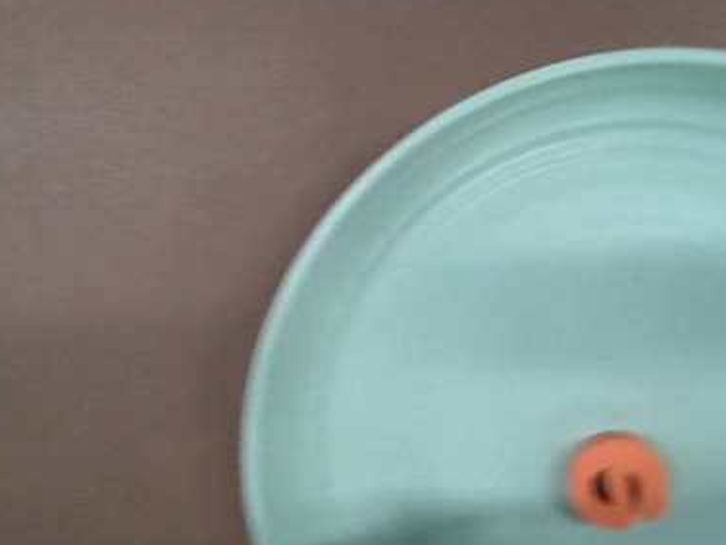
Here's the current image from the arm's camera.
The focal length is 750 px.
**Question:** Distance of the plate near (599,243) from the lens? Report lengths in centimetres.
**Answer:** 18.8cm

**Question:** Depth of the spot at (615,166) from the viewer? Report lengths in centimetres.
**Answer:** 18.3cm

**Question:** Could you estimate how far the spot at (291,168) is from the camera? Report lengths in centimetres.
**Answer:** 20.1cm

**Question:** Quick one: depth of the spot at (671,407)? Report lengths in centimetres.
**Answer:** 18.9cm

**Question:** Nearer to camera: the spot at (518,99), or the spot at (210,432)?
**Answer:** the spot at (518,99)

